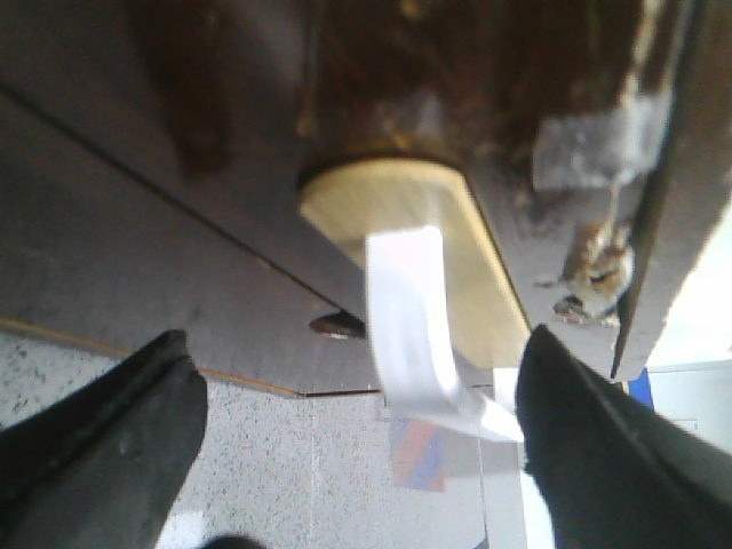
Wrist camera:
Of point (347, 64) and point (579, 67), point (579, 67) is higher.
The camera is 18.2 centimetres above the floor.
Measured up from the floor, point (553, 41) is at 18.4 centimetres.
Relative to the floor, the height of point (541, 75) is 18.2 centimetres.
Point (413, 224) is 15.6 centimetres above the floor.
